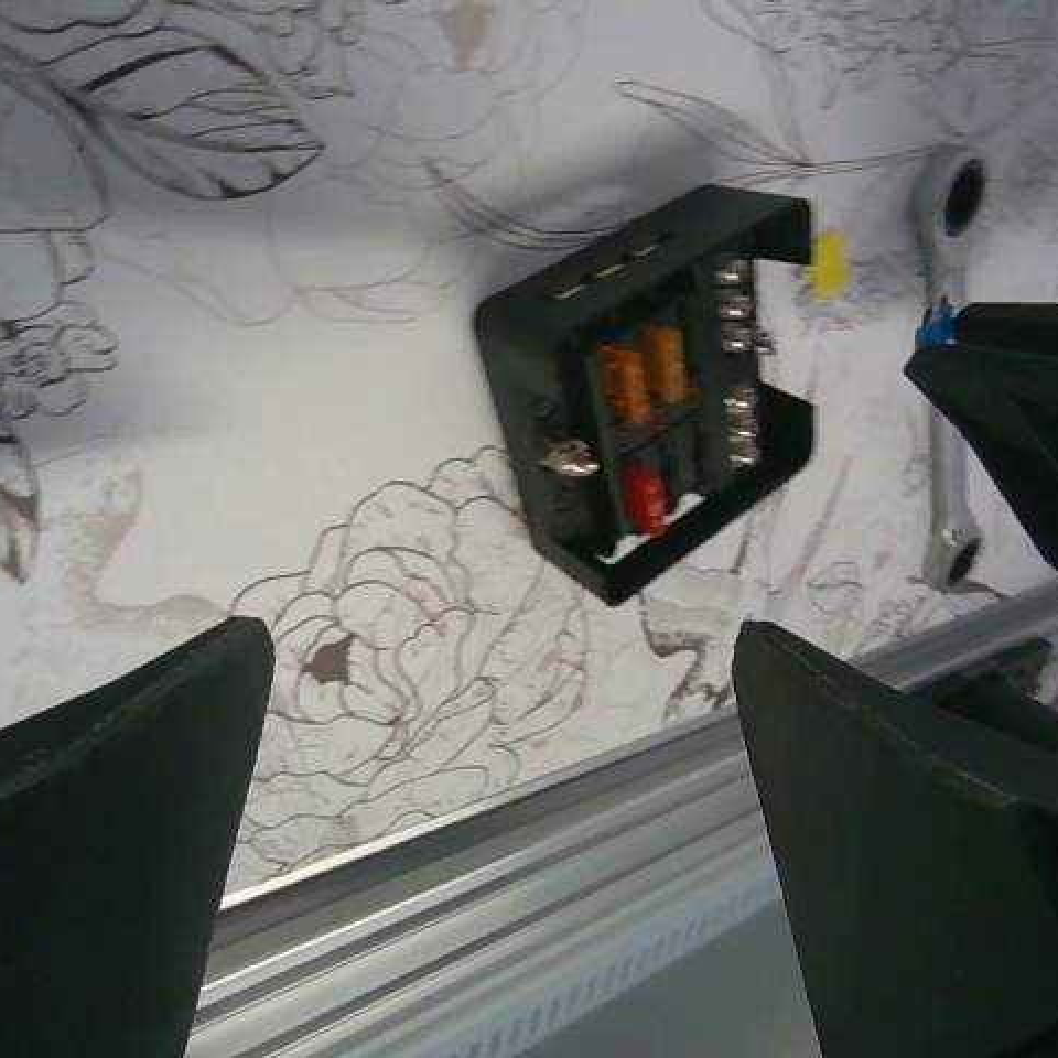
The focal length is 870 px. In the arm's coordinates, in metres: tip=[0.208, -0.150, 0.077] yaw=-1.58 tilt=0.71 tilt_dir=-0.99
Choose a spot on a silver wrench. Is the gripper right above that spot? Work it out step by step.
Silver wrench: at (946, 197)
Going straight down, the gripper lands at: (299, 483)
Offset right in the image ≈ 0.232 m
Offset up in the image ≈ 0.047 m
Image right, in the arm's axes = (cos(yaw), sin(yaw)) = (cos(-1.58), sin(-1.58)) = (-0.009, -1.000)
Image up, in the arm's axes = (-sin(yaw), cos(yaw)) = (1.000, -0.009)
Move = offset right × image right + offset up × image up = 0.232 × (-0.009, -1.000) + 0.047 × (1.000, -0.009) = (0.045, -0.232) m
Target = tip + move = (0.208, -0.150) + (0.045, -0.232) = (0.253, -0.382) m
Length of the move = √(0.045² + (-0.232)²) = 0.236 m
Lined up (within 0.02 m)? 0.236 ≥ 0.02, so no
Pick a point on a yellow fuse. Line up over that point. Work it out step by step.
Yellow fuse: at (664, 340)
Going straight down, the gripper lands at: (299, 483)
Offset right in the image ≈ 0.083 m
Offset up in the image ≈ 0.028 m
Image right, in the arm's axes = (cos(yaw), sin(yaw)) = (cos(-1.58), sin(-1.58)) = (-0.009, -1.000)
Image up, in the arm's axes = (-sin(yaw), cos(yaw)) = (1.000, -0.009)
Move = offset right × image right + offset up × image up = 0.083 × (-0.009, -1.000) + 0.028 × (1.000, -0.009) = (0.027, -0.083) m
Target = tip + move = (0.208, -0.150) + (0.027, -0.083) = (0.235, -0.233) m
Length of the move = √(0.027² + (-0.083)²) = 0.087 m
Lined up before moving (within 0.02 m)? 0.087 ≥ 0.02, so no
